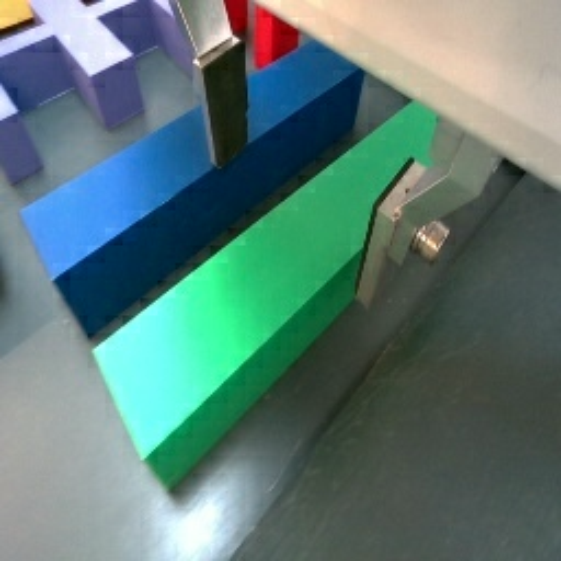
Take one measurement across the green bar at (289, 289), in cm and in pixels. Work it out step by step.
Physical size: about 5.5 cm
Endpoints: (237, 239), (327, 326)
Apparent size = sqrt((327 - 237)^2 + (326 - 239)^2) = 125 px
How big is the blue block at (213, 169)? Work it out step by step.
Physical size: about 19.1 cm
Endpoints: (50, 276), (360, 74)
Apparent size = sqrt((360 - 50)^2 + (276 - 74)^2) = 370 px
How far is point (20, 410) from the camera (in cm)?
14.8
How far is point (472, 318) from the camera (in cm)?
14.4
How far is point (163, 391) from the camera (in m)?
0.117
